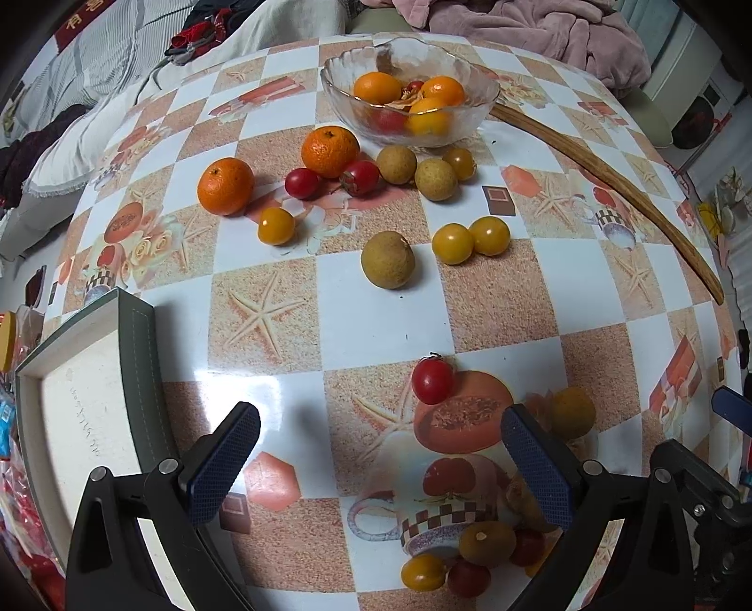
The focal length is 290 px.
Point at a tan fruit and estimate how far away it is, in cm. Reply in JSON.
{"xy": [387, 259], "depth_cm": 13.2}
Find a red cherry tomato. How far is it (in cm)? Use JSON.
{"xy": [432, 374], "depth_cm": 12.2}
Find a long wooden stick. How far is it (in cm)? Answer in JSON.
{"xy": [562, 143], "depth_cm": 18.3}
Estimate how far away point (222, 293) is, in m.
0.152
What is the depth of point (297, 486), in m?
0.124
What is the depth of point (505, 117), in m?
0.193
